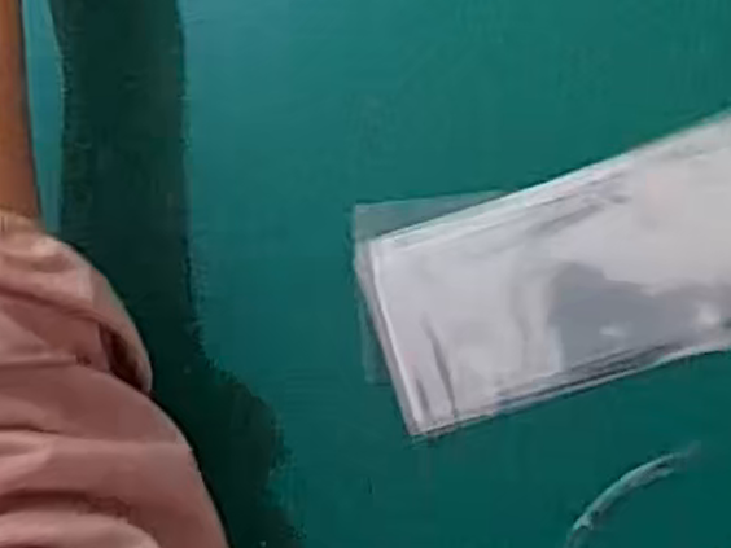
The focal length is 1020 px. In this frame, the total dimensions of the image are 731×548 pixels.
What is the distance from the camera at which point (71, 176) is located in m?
0.45

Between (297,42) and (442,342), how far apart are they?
145mm

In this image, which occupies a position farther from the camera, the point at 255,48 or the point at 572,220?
the point at 255,48

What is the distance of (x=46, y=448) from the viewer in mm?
326

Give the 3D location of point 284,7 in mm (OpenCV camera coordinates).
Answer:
(-34, -114, 436)

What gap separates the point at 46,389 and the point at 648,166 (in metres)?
0.23

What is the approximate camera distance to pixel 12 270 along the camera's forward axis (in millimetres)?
337

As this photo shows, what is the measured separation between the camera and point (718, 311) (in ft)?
1.24

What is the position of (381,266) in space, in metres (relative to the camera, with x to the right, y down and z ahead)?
(0.007, -0.003, 0.399)

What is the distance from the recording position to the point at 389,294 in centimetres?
39.8

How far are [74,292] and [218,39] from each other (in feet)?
0.46

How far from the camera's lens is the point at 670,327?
38.4cm

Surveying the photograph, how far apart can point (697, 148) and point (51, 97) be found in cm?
26.5

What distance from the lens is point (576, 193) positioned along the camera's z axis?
394 mm

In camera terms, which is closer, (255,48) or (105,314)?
(105,314)

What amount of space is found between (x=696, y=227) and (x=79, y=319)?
0.23 meters

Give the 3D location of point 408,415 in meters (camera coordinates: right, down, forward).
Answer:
(0.017, 0.054, 0.396)

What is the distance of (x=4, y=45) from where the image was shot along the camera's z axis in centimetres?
37.2

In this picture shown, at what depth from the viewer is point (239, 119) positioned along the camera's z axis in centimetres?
43.7

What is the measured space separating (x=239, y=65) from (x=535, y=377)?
0.18 m
